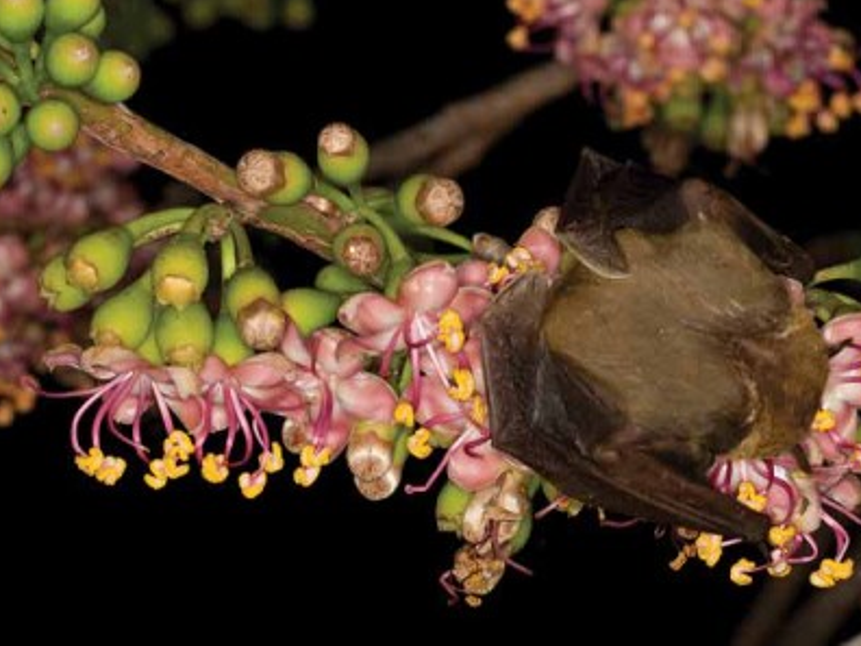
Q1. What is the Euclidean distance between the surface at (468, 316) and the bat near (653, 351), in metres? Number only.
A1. 0.046

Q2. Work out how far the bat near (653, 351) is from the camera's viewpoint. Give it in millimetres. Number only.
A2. 579

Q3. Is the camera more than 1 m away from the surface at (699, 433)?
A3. no

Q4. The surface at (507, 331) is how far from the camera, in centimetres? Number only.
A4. 59.2

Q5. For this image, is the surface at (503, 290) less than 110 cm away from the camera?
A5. yes

